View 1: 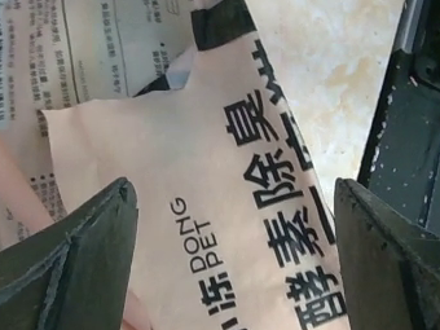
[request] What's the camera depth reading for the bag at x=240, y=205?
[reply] I'd say 8.1 inches.
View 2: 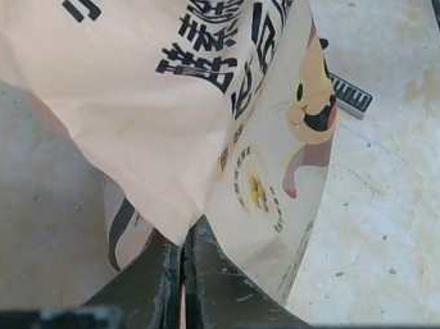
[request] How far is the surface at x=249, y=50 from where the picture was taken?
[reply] The depth is 5.9 inches.
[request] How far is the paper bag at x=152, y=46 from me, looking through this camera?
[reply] I'd say 5.4 inches.
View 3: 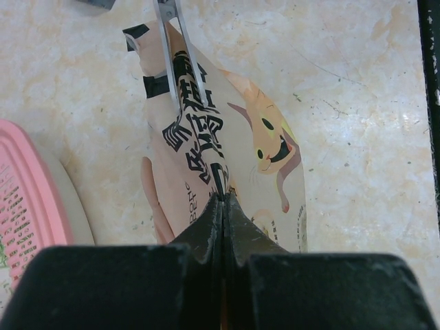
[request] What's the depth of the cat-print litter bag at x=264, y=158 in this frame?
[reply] About 7.4 inches.
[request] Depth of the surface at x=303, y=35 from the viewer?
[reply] 13.2 inches, roughly.
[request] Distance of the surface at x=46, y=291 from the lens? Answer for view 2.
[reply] Roughly 11.6 inches from the viewpoint.
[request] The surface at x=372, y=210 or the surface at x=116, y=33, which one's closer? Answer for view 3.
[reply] That's the surface at x=372, y=210.
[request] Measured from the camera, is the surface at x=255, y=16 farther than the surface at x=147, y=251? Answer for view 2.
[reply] Yes.
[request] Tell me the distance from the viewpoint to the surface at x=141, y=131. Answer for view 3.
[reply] It's about 14.2 inches away.
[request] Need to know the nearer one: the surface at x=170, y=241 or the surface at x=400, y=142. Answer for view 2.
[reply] The nearer one is the surface at x=170, y=241.
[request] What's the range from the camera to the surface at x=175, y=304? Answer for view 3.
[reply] I'd say 1.3 inches.
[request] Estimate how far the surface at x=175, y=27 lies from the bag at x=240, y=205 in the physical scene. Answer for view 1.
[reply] About 3.4 inches, straight-line.
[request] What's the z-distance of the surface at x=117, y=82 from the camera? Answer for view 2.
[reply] Close to 4.9 inches.
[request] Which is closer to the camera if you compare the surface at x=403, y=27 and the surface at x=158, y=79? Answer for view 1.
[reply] I'd say the surface at x=158, y=79.
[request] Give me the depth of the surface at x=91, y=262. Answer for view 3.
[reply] Maybe 1.3 inches.
